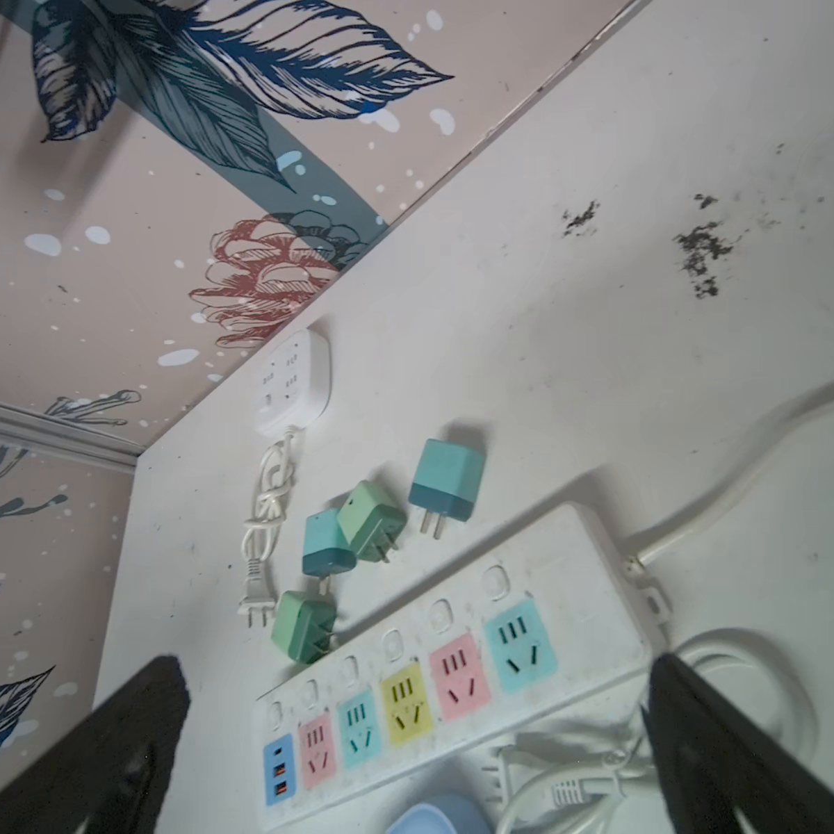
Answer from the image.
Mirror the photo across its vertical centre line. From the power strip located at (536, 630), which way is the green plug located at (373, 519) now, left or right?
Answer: right
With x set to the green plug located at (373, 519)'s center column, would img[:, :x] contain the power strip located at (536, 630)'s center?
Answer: no
